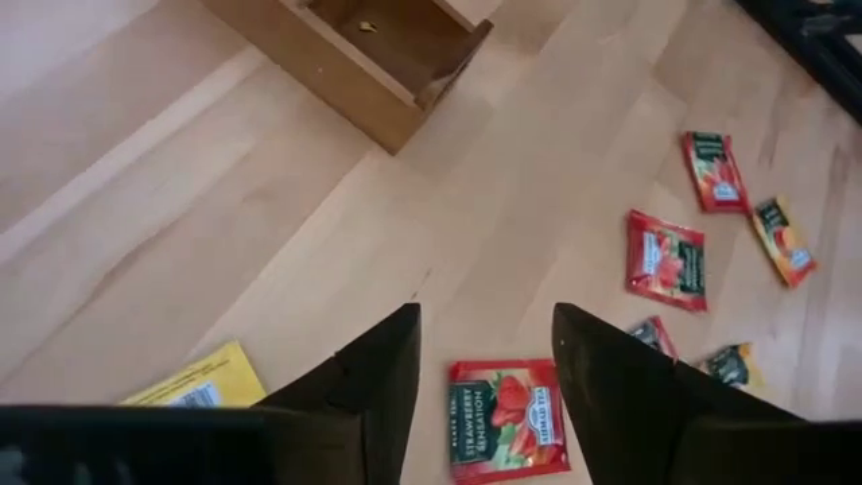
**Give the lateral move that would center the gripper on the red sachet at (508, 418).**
Right by 3.1 cm.

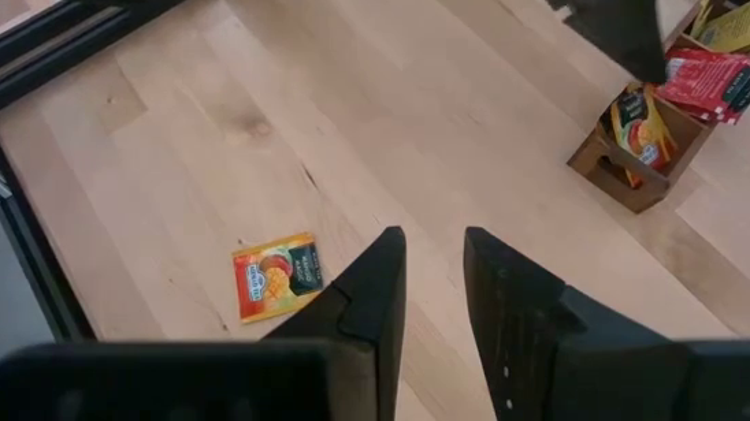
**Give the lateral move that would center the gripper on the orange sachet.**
Left by 12.1 cm.

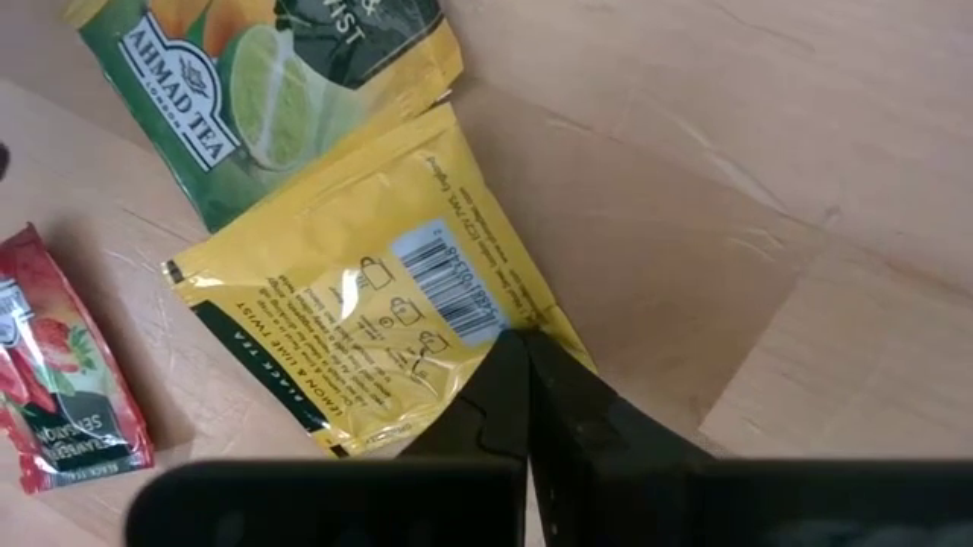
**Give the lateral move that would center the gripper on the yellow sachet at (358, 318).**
Left by 3.8 cm.

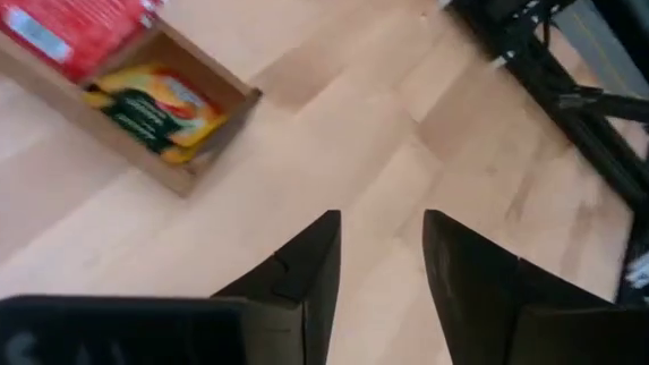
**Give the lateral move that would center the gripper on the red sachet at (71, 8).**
Left by 16.9 cm.

